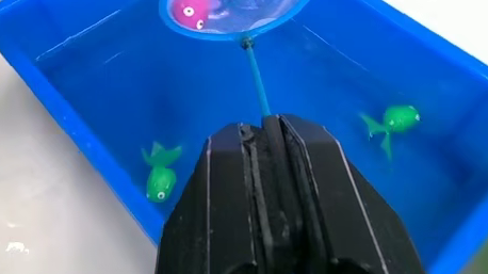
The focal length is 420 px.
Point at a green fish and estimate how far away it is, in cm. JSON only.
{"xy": [400, 117], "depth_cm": 24.8}
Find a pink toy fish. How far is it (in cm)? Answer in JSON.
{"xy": [192, 5], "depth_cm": 20.5}
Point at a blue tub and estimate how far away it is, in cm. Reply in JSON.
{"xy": [111, 26], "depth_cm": 32.4}
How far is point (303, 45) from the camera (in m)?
0.291
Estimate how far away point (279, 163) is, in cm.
7.3
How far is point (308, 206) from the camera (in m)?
0.063
